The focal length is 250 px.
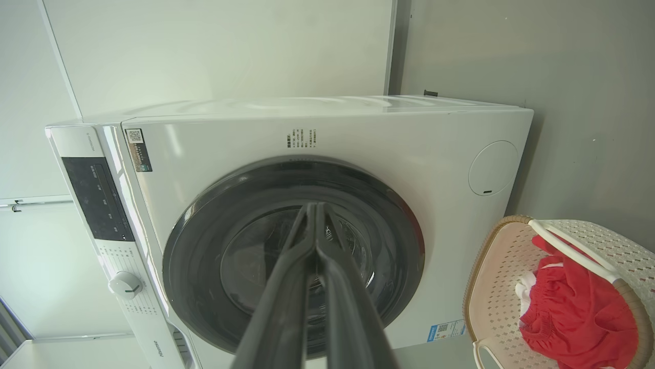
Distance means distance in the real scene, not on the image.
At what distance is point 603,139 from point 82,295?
2.379m

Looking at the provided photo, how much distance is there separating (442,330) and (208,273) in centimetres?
59.7

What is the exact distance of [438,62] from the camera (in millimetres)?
768

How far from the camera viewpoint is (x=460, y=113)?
426mm

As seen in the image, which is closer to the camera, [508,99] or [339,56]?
[508,99]

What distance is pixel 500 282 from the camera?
0.479 metres

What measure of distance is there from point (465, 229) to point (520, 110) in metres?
0.243

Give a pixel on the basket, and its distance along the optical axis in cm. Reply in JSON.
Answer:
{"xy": [499, 287], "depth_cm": 48.4}

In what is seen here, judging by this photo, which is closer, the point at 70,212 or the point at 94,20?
the point at 94,20

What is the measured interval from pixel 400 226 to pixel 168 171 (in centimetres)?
40.4

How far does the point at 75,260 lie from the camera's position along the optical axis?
1410 mm

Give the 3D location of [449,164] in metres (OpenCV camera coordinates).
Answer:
(0.222, -0.075, 0.461)

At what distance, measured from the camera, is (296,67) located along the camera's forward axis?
921mm

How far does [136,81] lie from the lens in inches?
35.11

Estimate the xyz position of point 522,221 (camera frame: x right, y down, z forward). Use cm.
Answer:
(27.3, 2.2, 34.9)

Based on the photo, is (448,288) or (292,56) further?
(292,56)

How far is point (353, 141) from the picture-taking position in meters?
0.422

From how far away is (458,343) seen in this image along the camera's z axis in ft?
2.654
